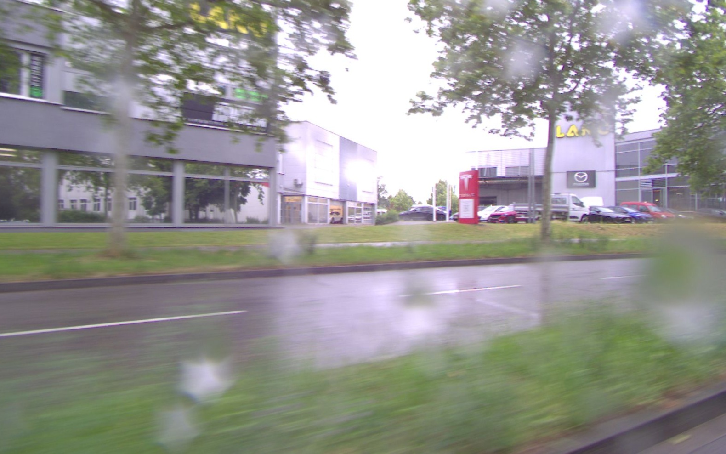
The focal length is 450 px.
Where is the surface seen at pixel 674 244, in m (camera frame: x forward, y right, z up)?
(19.24, 12.61, -0.66)

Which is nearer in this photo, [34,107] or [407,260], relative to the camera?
[407,260]

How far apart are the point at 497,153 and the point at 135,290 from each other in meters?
60.8

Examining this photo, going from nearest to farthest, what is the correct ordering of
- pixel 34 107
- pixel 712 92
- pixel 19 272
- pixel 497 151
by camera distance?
pixel 19 272, pixel 34 107, pixel 712 92, pixel 497 151

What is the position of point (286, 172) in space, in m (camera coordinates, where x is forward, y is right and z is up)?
(47.85, -8.17, 5.66)

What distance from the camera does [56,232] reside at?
1548 centimetres

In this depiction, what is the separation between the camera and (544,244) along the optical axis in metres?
16.6

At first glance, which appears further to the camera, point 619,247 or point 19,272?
point 619,247

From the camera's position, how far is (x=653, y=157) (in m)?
25.6

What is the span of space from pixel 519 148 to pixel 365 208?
22475 mm

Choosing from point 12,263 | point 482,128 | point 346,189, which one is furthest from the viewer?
point 346,189

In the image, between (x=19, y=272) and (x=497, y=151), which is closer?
(x=19, y=272)

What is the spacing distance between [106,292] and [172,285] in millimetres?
1177

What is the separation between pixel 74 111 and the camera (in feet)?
56.6

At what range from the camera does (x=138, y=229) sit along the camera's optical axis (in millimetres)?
19122

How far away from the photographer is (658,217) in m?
37.2

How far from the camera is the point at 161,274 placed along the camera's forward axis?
887 centimetres

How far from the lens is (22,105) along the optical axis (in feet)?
53.1

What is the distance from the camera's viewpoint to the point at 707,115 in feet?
79.8

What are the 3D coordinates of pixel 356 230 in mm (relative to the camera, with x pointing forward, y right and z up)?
(21769, -335, -146)

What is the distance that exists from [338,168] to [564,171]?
26808 millimetres

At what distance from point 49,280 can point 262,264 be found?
410 cm

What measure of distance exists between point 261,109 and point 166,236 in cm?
644
